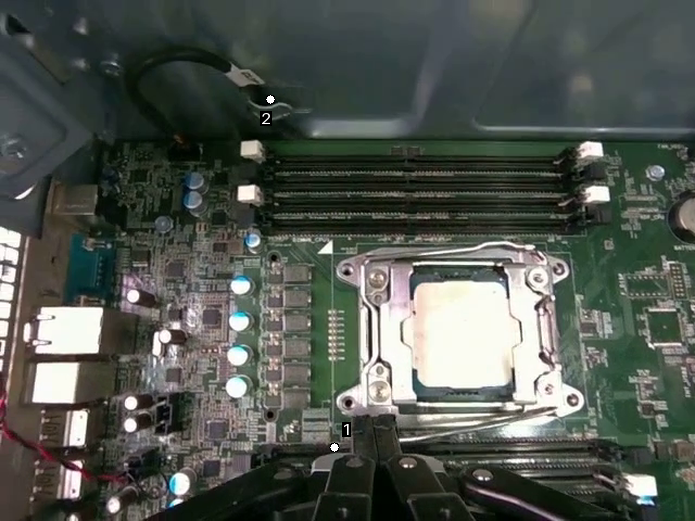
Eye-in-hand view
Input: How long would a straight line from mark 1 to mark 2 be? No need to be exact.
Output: 15 centimetres
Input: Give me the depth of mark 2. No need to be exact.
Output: 18 centimetres
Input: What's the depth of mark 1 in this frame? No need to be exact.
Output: 17 centimetres
